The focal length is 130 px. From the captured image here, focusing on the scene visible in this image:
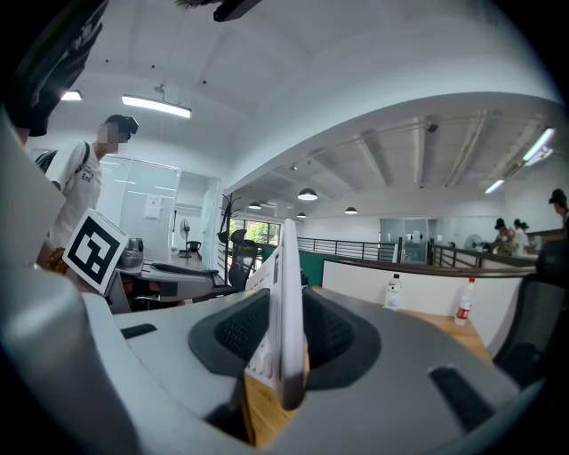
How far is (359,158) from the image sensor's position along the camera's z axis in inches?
134.80

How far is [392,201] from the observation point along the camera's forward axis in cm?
448.6

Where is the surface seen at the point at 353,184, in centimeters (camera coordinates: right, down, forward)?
(266.4, -156.6, 494.2)

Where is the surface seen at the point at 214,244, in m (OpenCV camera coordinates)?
(-1.787, 0.531, 3.066)

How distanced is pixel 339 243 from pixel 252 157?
18.064 ft

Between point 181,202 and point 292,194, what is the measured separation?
4461mm

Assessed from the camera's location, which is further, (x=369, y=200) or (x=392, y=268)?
(x=369, y=200)

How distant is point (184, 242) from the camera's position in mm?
3965

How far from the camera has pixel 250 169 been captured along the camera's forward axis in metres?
2.205

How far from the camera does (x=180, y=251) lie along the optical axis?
390.0 centimetres

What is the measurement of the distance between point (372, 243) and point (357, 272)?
5485 millimetres

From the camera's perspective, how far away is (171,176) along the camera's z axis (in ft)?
7.639

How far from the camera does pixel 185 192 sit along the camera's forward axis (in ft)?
12.727

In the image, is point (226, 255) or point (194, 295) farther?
point (226, 255)

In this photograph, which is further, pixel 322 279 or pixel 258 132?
pixel 258 132

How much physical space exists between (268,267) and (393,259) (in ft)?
19.635

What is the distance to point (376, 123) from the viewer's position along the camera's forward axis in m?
0.866

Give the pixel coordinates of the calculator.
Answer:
(288, 294)
